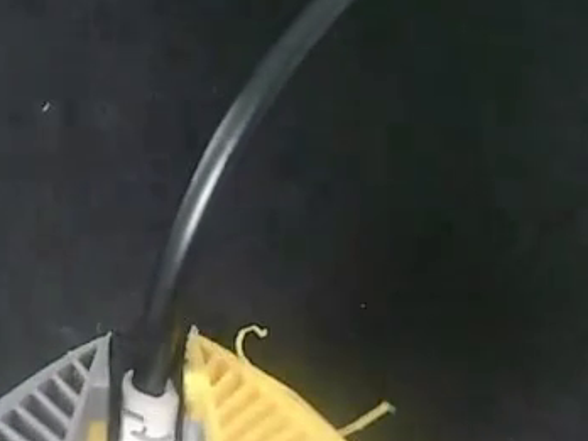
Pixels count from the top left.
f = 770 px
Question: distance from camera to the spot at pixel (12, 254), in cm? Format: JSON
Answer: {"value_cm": 18.9}

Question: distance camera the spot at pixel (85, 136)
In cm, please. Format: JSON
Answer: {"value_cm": 18.4}

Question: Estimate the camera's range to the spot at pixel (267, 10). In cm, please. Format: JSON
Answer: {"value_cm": 18.2}

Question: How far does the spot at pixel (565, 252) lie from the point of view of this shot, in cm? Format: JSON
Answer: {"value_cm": 20.4}

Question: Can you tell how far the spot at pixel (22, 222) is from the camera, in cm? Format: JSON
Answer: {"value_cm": 18.7}

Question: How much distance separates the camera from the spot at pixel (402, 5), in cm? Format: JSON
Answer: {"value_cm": 18.5}

